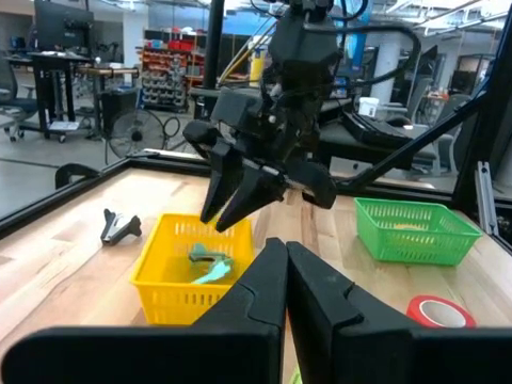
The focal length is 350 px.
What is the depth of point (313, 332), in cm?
7.3
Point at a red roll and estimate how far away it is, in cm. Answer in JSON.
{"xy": [434, 310], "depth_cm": 37.3}
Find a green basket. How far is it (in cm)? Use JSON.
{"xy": [411, 233], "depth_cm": 48.2}
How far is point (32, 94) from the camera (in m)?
3.49
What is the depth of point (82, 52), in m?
3.38
